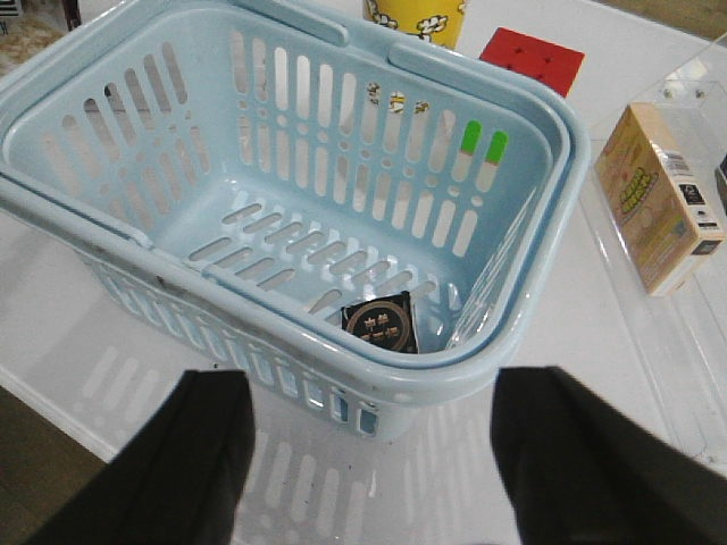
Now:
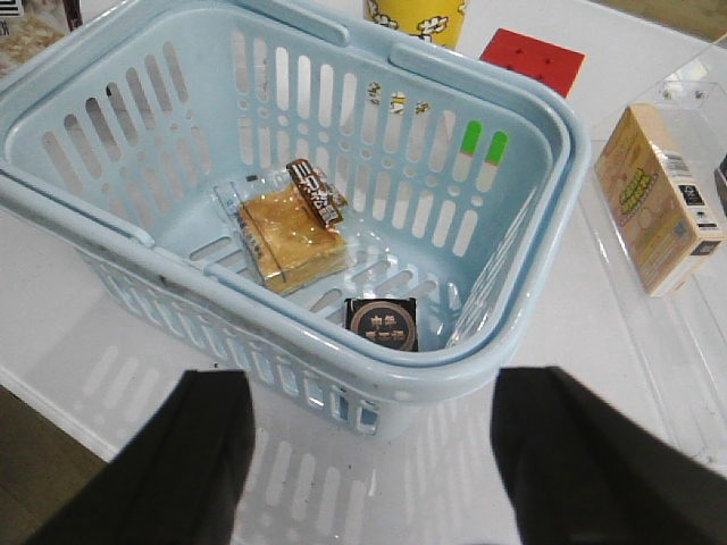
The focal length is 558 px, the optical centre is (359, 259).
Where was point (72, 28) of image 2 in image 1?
[71, 29]
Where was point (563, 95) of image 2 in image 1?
[563, 95]
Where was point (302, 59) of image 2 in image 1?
[301, 59]
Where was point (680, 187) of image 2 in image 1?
[681, 187]
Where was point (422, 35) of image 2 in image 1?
[421, 35]
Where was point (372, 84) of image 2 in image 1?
[371, 84]
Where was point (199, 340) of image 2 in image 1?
[198, 341]
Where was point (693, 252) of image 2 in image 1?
[694, 252]
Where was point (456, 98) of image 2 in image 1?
[455, 98]
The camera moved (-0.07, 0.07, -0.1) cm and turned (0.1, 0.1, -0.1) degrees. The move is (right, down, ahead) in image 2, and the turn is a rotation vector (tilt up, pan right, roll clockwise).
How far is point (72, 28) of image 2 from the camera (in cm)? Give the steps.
In image 1: (71, 29)
Lens distortion: small
Without the rotation = (71, 29) rotated by (-0.1, -0.1, 0.1) degrees = (70, 29)
Disparity in x = 70 - 72 = -2 px, too small to triangulate
Estimated depth ~ 53.0 cm
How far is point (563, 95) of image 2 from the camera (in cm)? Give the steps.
In image 1: (563, 95)
Lens distortion: small
Without the rotation = (563, 95) rotated by (-0.1, -0.1, 0.1) degrees = (562, 97)
Disparity in y = 97 - 95 = 2 px, too small to triangulate
Estimated depth ~ 50.2 cm
